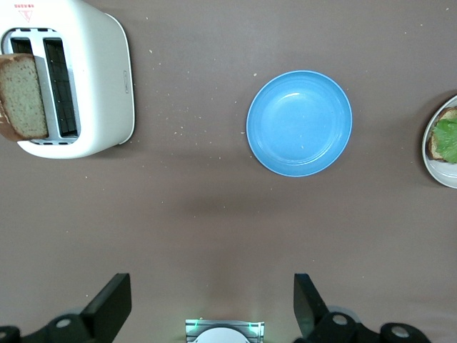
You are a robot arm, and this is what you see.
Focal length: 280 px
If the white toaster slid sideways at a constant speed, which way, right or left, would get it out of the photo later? Right.
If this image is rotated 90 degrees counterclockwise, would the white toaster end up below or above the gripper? Below.
